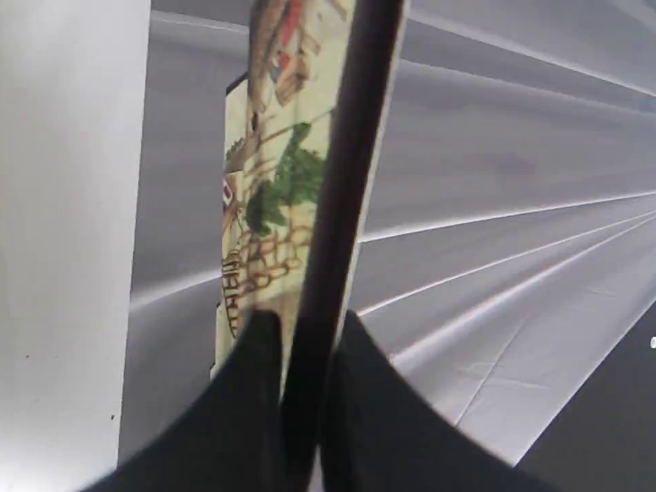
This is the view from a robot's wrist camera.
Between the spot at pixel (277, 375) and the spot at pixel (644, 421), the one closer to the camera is the spot at pixel (277, 375).
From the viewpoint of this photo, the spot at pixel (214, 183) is 4.3ft away.
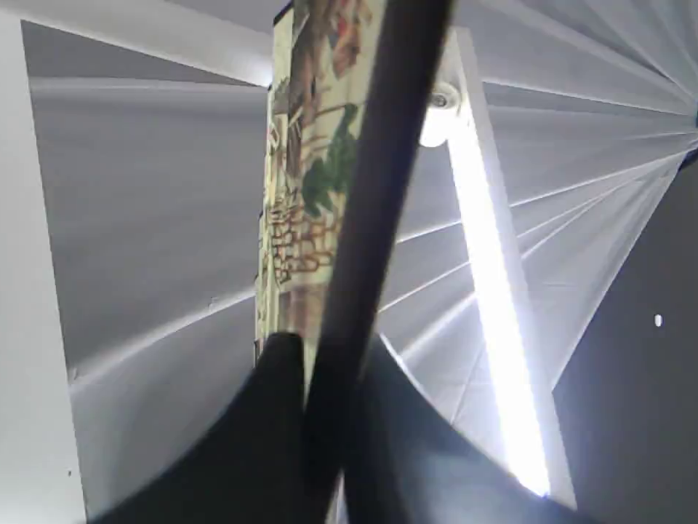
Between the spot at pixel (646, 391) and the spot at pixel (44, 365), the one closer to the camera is the spot at pixel (44, 365).
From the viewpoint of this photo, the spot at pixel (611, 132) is 4.6ft away.
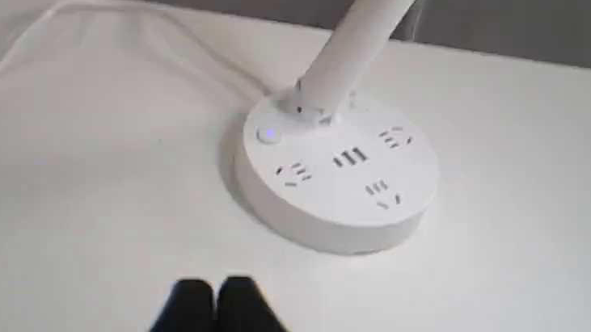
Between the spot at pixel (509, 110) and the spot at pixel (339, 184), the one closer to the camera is the spot at pixel (339, 184).
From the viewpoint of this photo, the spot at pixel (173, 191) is 1.7ft away.
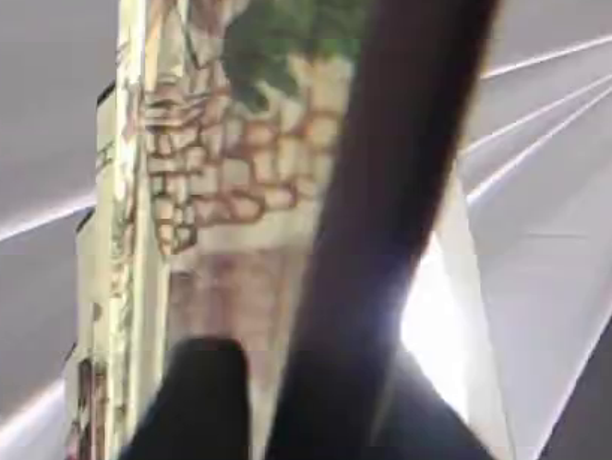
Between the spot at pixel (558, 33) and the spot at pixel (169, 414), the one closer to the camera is the spot at pixel (169, 414).
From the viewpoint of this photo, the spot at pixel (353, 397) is 0.3ft away.
